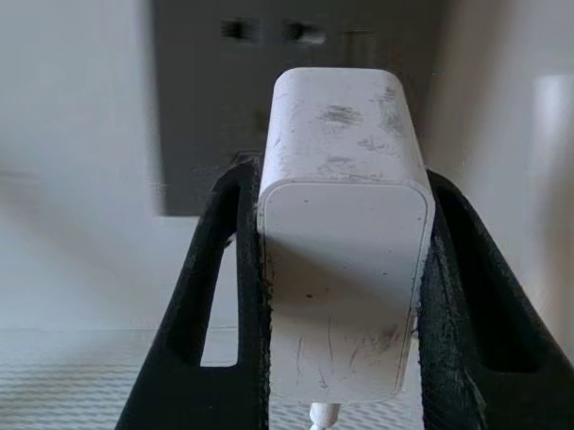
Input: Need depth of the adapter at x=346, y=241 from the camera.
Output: 10.5 centimetres
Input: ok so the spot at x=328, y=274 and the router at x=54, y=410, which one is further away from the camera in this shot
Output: The router at x=54, y=410
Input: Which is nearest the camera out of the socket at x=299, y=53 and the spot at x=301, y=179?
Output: The spot at x=301, y=179
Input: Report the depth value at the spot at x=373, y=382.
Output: 12.3 centimetres
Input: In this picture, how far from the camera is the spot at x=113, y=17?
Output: 18.1 centimetres
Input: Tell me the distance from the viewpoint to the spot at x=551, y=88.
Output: 21.0 centimetres
